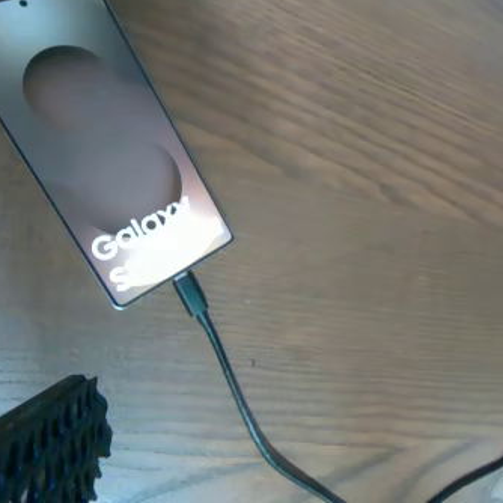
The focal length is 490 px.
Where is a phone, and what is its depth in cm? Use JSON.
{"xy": [39, 42], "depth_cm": 24.4}
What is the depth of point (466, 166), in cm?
41.8
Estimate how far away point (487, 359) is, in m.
0.417
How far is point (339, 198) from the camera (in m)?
0.347
